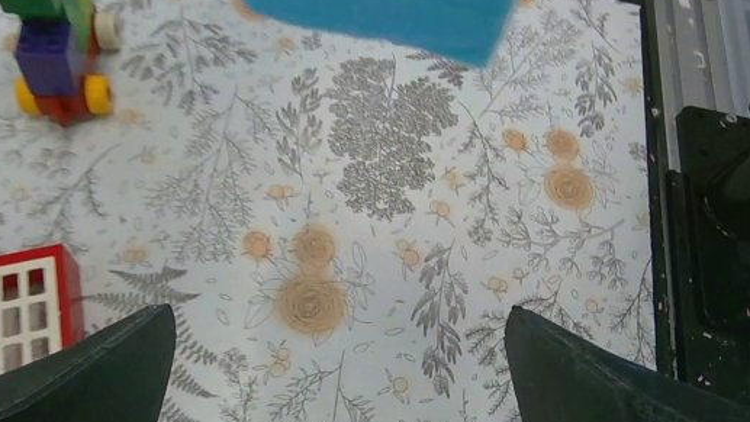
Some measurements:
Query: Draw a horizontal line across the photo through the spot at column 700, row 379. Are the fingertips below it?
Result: No.
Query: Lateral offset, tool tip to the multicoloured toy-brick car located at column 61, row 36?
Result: 185 millimetres left, roughly.
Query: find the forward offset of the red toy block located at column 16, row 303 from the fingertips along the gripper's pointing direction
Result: Looks like 100 millimetres.
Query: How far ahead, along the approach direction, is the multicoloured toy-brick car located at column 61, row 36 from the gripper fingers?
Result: 260 millimetres.
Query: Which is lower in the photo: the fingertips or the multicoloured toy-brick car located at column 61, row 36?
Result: In the photo, the fingertips appear lower than the multicoloured toy-brick car located at column 61, row 36.
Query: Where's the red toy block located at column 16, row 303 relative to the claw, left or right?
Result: I'm going with left.
